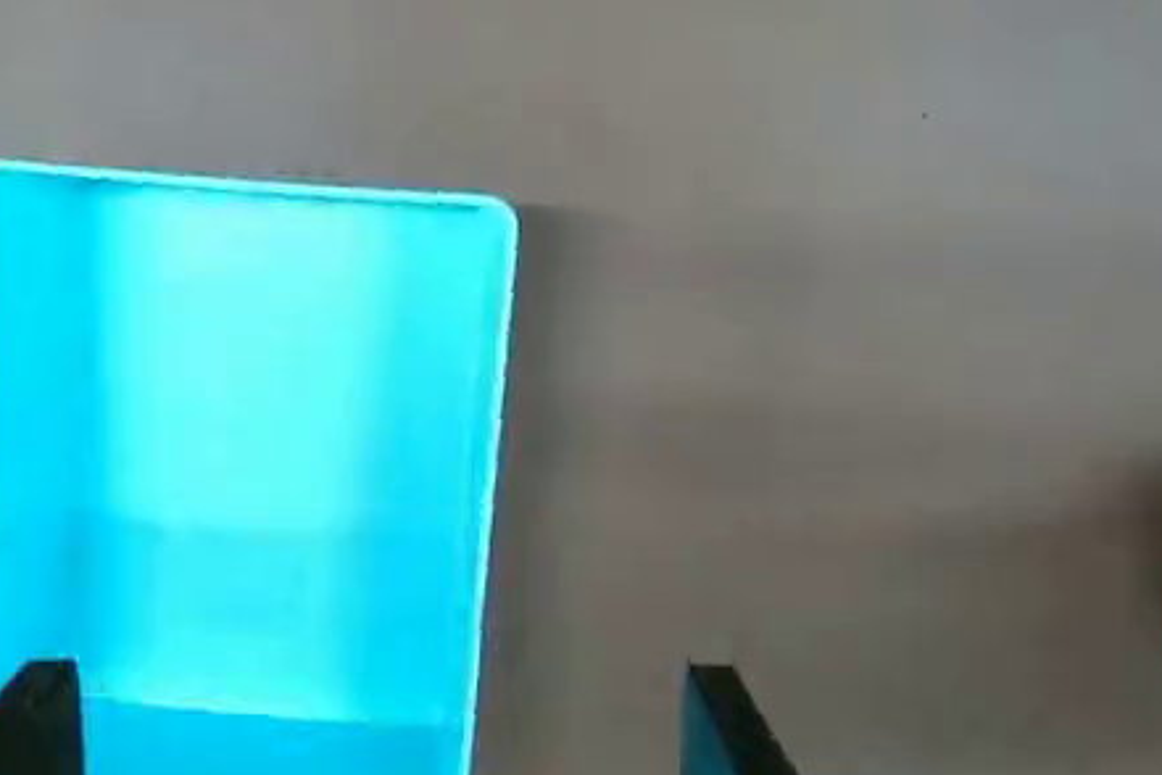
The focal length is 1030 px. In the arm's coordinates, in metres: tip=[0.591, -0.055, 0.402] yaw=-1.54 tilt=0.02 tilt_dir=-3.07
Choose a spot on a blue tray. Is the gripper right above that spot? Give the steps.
Blue tray: pixel (235, 380)
Where the gripper would land: (438, 334)
Offset right in the picture: about -0.112 m
Offset up in the picture: about -0.026 m
Picture right, in the arm's axes = (cos(yaw), sin(yaw)) = (cos(-1.54), sin(-1.54)) = (0.031, -1.000)
Picture up, in the arm's axes = (-sin(yaw), cos(yaw)) = (1.000, 0.031)
Move = offset right * picture right + offset up * picture up = -0.112 * (0.031, -1.000) + (-0.026) * (1.000, 0.031) = (-0.029, 0.111) m
Target = tip + move = (0.591, -0.055) + (-0.029, 0.111) = (0.562, 0.056) m
Distance to move = sqrt((-0.029)^2 + 0.111^2) = 0.115 m
Lined up (within 0.02 m)? 0.115 >= 0.02, so no
